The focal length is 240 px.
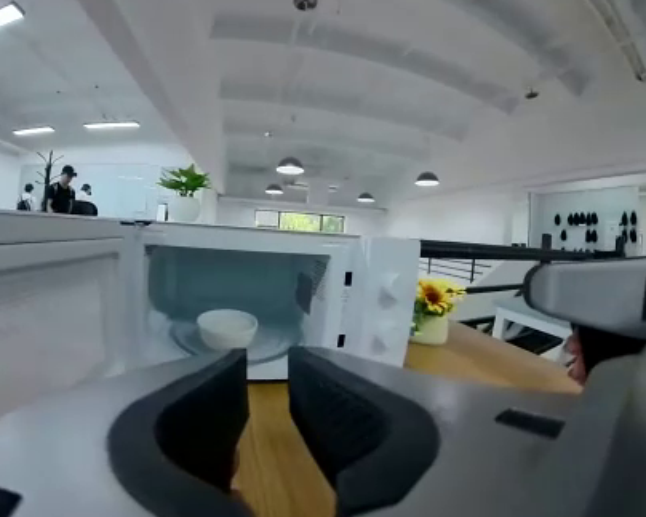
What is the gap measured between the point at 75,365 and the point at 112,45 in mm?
1941

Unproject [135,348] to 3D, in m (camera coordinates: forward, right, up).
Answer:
(0.273, -0.260, -0.138)

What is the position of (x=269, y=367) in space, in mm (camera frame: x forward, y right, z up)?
(367, -80, -176)

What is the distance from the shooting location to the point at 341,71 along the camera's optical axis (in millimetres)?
3393

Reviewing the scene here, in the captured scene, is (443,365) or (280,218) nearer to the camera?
(443,365)

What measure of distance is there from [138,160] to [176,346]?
549.1 centimetres

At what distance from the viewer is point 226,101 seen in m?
3.90

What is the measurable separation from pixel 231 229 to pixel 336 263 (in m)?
0.17

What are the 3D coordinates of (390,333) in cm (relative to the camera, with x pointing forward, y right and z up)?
(39.0, 11.0, -12.0)

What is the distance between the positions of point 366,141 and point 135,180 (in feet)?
17.93

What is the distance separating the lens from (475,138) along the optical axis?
477.4 cm

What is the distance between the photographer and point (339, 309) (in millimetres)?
393

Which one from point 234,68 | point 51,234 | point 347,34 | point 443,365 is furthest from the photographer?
point 234,68

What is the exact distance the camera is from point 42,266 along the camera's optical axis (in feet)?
0.36

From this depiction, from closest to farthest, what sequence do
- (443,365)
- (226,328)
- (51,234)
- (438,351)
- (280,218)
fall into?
(51,234) → (226,328) → (443,365) → (438,351) → (280,218)

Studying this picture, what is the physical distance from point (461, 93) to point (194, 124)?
462.9 cm

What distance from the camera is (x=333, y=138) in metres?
5.48

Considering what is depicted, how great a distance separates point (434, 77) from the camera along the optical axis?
130.22 inches

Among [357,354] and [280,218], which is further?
[280,218]

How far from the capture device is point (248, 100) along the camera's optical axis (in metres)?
3.85

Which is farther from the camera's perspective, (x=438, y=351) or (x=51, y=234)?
(x=438, y=351)

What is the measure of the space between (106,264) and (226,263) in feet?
1.14

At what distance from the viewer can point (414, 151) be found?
5.91 m
